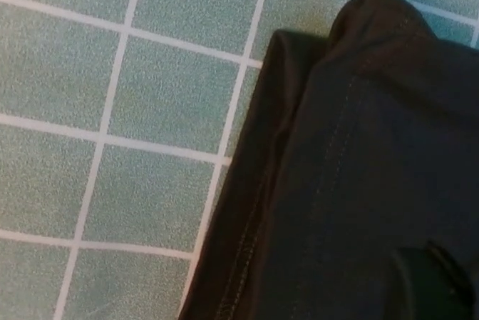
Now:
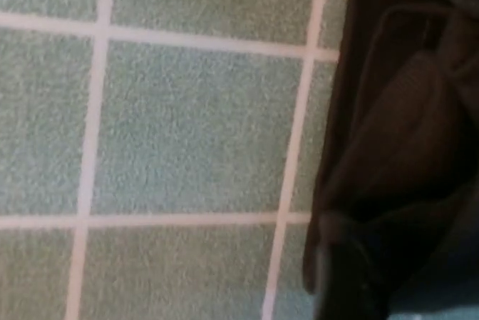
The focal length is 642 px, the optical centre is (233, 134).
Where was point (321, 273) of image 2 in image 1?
on the gripper
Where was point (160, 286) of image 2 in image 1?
out of view
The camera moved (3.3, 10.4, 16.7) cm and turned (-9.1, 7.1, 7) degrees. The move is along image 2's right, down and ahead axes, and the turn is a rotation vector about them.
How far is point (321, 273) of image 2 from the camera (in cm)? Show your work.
Match in image 1: it moves with the camera, so can't triangulate
Depth by eye ≈ 10.4 cm
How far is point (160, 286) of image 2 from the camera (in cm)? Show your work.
Match in image 1: out of view, so can't triangulate
Depth by eye ≈ 14.3 cm
